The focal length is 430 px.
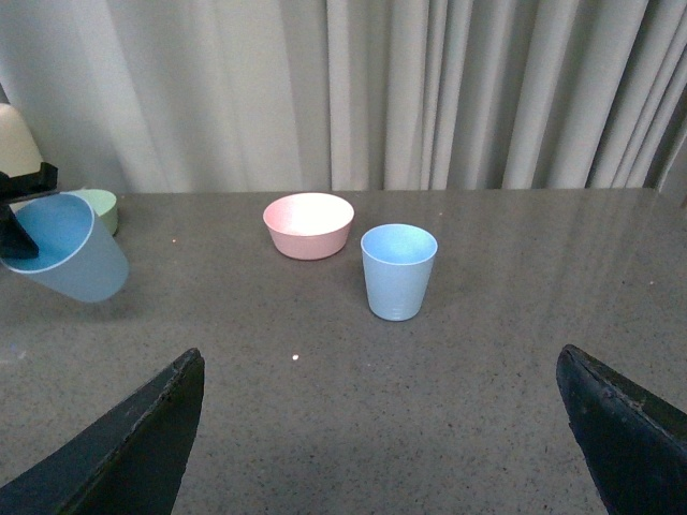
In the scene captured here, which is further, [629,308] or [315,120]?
[315,120]

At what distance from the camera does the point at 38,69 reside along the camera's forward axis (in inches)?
25.02

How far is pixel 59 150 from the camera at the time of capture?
711 mm

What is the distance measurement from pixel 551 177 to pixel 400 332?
48.5 centimetres

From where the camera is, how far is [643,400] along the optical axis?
7.8 centimetres

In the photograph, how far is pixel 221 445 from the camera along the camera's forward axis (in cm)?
33.7

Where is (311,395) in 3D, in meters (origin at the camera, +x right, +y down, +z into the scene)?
(-0.028, 0.117, 0.377)

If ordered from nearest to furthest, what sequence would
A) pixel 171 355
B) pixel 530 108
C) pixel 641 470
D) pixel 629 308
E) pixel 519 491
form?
pixel 641 470 < pixel 519 491 < pixel 171 355 < pixel 629 308 < pixel 530 108

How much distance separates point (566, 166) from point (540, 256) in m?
0.25

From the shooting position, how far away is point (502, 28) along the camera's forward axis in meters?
0.60

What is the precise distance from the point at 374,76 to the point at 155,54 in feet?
1.06

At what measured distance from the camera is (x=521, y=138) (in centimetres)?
70.0

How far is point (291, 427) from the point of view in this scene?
1.149ft

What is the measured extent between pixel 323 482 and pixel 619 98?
0.69 m

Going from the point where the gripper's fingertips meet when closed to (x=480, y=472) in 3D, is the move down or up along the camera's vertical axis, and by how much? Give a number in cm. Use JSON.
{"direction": "down", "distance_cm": 13.4}

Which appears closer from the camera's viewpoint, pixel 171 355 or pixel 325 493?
pixel 325 493

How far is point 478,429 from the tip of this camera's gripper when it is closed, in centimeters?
29.1

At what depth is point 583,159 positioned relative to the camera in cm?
70.4

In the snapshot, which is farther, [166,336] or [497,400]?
[166,336]

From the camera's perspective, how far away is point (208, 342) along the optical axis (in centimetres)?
43.3

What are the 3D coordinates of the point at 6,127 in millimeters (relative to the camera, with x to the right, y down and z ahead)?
(-480, -193, 603)

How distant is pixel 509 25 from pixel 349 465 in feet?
1.99

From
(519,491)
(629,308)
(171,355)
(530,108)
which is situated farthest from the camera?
(530,108)

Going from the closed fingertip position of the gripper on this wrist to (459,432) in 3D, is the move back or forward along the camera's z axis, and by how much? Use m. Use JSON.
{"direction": "forward", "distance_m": 0.244}

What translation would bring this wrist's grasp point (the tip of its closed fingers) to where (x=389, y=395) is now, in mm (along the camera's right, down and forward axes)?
(32, 95, 276)

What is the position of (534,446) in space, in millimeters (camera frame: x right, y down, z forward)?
(150, 145, 334)

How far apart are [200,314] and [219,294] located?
0.04 metres
